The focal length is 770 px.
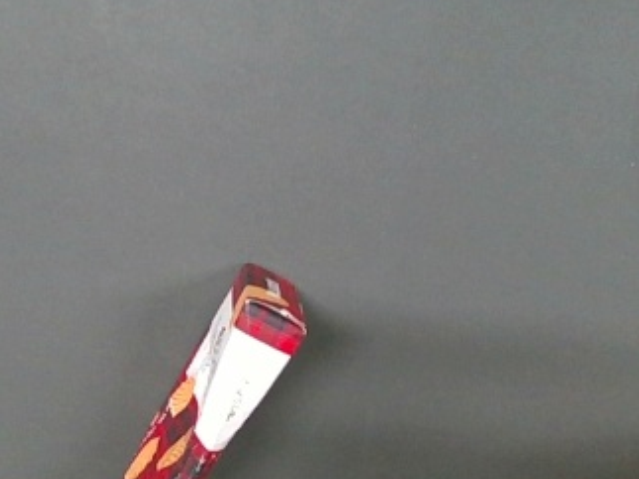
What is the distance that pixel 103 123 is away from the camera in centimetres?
52.3

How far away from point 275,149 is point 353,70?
72 mm

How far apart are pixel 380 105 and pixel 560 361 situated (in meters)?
0.225

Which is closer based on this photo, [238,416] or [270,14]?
[238,416]

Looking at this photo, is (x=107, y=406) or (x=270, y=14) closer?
(x=270, y=14)

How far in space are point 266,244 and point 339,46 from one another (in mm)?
140

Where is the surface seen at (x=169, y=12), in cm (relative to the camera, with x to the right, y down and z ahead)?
(-10.0, -14.9, 51.6)

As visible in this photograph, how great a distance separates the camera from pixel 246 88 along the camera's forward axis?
1.729ft

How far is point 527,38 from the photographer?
536 mm

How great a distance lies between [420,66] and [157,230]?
8.23 inches

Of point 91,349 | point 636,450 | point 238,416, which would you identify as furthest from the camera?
point 636,450

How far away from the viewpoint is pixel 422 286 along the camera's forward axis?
55.7 centimetres

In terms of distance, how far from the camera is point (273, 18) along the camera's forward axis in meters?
0.521

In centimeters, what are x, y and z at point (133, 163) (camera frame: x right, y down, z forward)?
(-13.0, -5.3, 52.9)

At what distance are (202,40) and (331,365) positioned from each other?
24.4 centimetres

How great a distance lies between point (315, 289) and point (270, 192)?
0.076 metres

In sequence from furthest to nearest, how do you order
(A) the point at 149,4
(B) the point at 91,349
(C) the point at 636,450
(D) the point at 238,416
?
(C) the point at 636,450, (B) the point at 91,349, (A) the point at 149,4, (D) the point at 238,416

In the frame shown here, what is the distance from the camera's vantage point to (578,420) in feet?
1.908

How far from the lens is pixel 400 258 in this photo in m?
0.553

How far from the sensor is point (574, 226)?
55.8 centimetres

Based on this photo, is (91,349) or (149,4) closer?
(149,4)

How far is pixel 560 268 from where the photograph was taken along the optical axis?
1.844 feet

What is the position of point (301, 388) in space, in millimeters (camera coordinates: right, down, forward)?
(-14, 111, 563)
